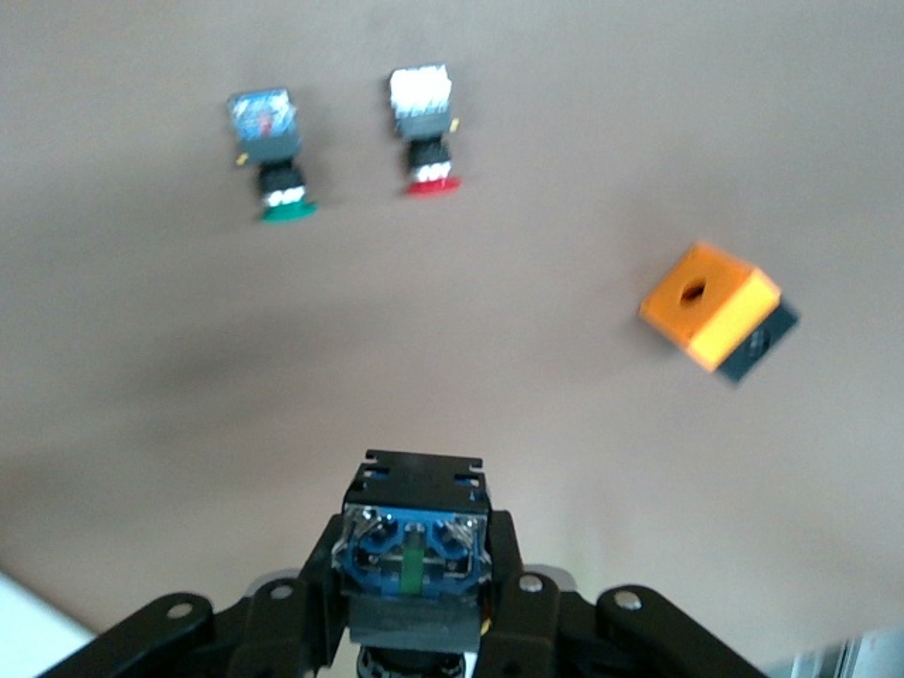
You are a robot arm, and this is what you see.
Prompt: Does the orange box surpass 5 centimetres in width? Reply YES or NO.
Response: YES.

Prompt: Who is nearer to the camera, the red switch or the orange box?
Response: The red switch.

